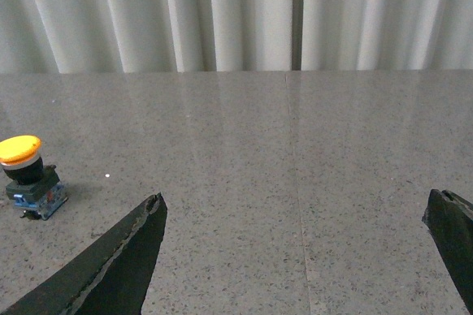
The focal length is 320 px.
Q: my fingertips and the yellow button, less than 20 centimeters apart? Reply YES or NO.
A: NO
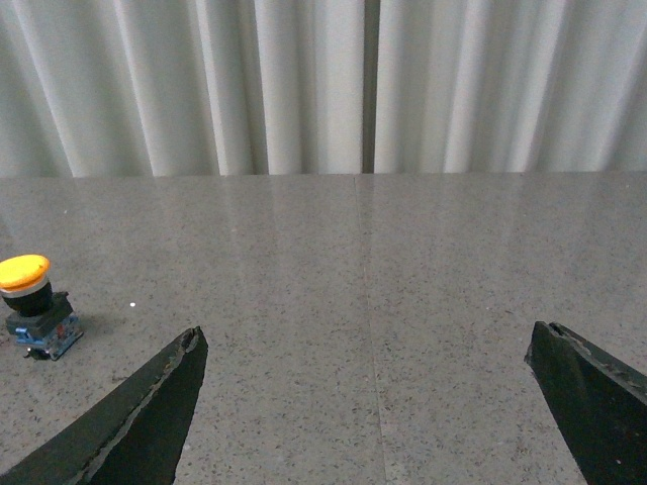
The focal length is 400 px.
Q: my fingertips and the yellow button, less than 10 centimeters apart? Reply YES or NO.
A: NO
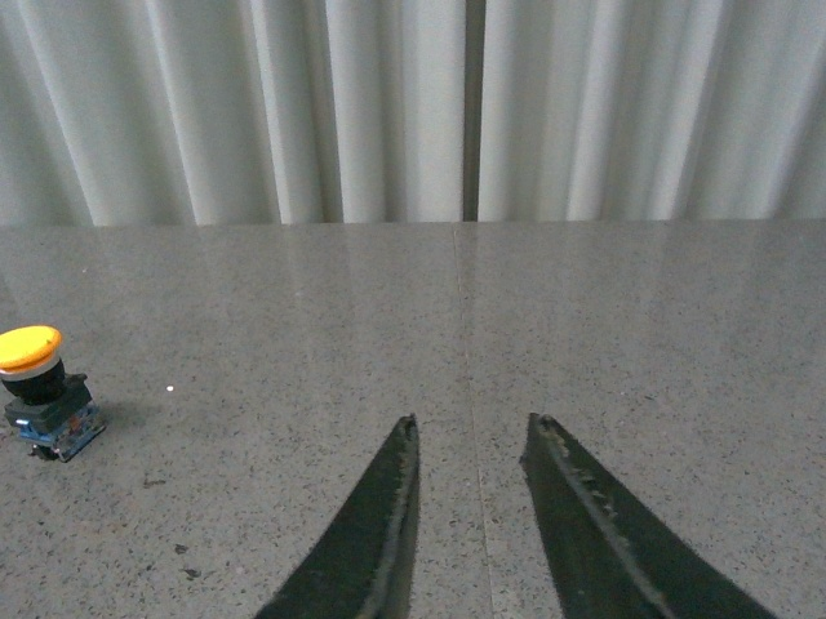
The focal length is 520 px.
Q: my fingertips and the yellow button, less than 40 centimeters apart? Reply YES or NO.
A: YES
